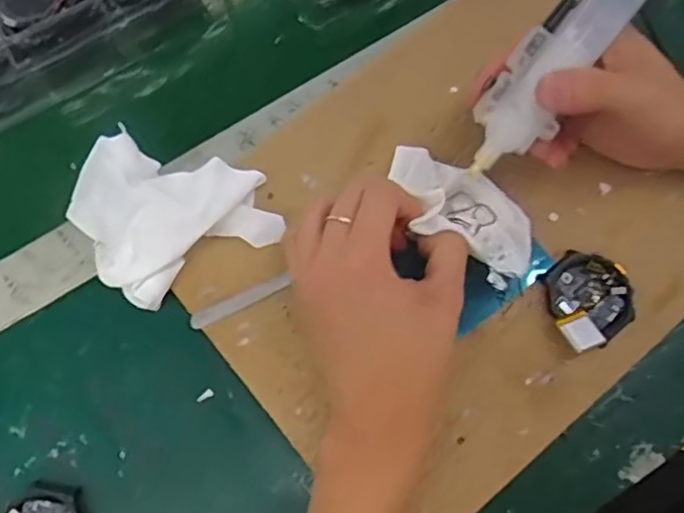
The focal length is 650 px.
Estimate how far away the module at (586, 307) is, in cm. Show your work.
Edge pixels: (559, 259), (617, 334)
Real span ~ 5.6 cm
Span in the image = sqrt((617 - 559)**2 + (334 - 259)**2) = 95 px
Depth = focal length * real span / span in the image = 650 * 5.6 / 95 = 38.3 cm
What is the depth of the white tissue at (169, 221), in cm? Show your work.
Edge pixels: (96, 273), (265, 176)
Real span ~ 11.4 cm
Span in the image = sqrt((265 - 96)**2 + (273 - 176)**2) = 195 px
Depth = focal length * real span / span in the image = 650 * 11.4 / 195 = 38.0 cm
